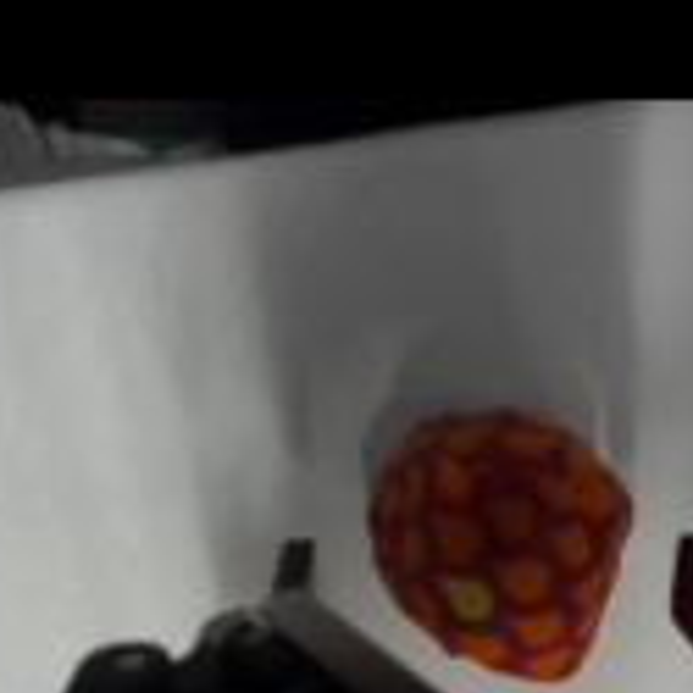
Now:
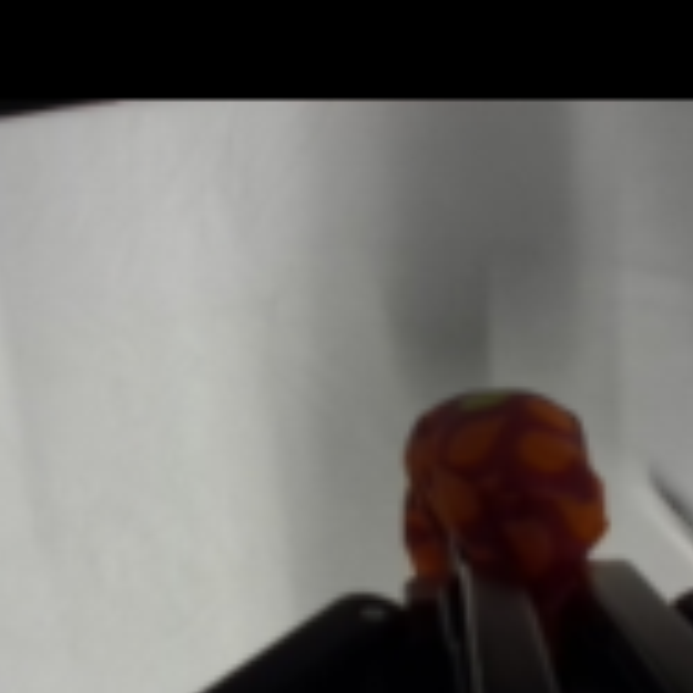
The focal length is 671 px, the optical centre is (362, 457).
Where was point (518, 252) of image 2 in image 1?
[589, 410]
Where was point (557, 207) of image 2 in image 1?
[648, 349]
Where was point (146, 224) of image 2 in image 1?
[43, 376]
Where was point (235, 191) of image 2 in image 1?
[171, 328]
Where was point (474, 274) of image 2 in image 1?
hidden
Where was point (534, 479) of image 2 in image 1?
moved
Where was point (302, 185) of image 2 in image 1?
[270, 319]
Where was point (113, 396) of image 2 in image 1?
[21, 602]
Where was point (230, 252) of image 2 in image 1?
[169, 413]
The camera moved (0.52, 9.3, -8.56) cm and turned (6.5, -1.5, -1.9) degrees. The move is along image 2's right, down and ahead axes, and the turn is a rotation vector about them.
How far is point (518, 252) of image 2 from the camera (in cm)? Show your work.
Match in image 1: (589, 410)
Lens distortion: small
Corrected for the turn = (589, 410) rotated by (-6.5, 1.5, 1.9) degrees = (609, 494)
Shift in y = 494 - 252 = 242 px
Pixels from centre = 494 - 457 = 37 px
Depth = (focal length × move down - pixels from centre × move ahead) / shift = (671 × 9.3 - 37 × (-8.56)) / 242 = (6240.3 - (-316.72)) / 242 = 6557.02 / 242 = 27.1 cm
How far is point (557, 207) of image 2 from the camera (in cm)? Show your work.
Match in image 1: (648, 349)
Lens distortion: small
Corrected for the turn = (648, 349) rotated by (-6.5, 1.5, 1.9) degrees = (668, 435)
Shift in y = 435 - 207 = 228 px
Pixels from centre = 435 - 457 = -22 px
Depth = (focal length × move down - pixels from centre × move ahead) / shift = (671 × 9.3 - (-22) × (-8.56)) / 228 = (6240.3 - 188.32) / 228 = 6051.98 / 228 = 26.5 cm
